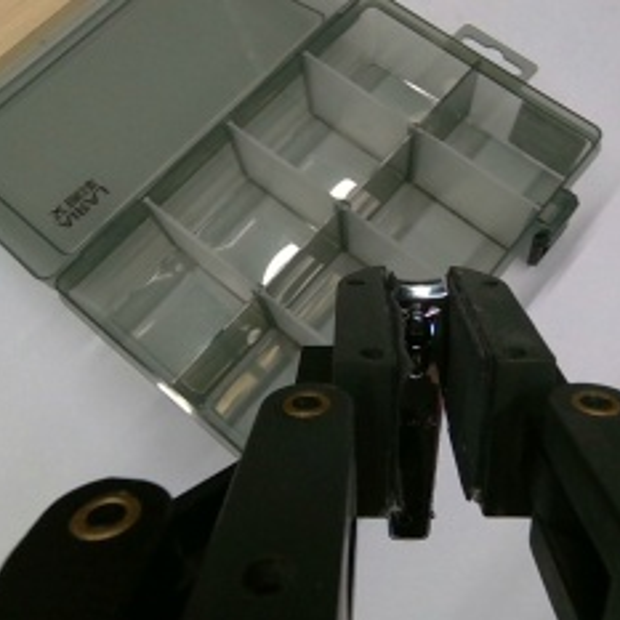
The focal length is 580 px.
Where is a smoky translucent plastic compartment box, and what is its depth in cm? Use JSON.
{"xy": [272, 179], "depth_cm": 25.9}
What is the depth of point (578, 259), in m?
0.269
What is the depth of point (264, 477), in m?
0.062
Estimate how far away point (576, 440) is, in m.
0.067
